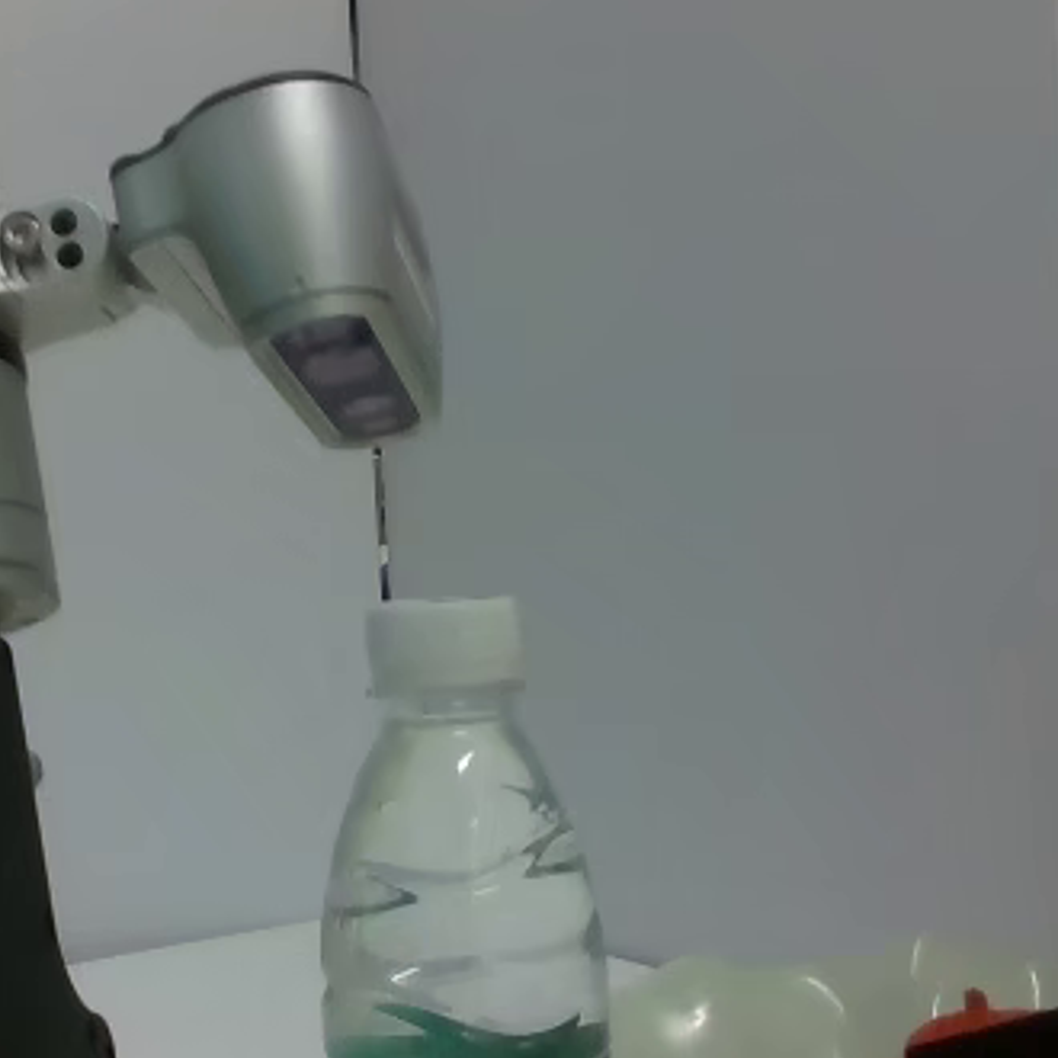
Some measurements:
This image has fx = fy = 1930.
The width across the bottle cap works out to eighteen millimetres.
The distance from the camera to the bottle cap is three hundred ninety-two millimetres.
In the real world, the longest dimension of the bottle cap is about thirty-one millimetres.
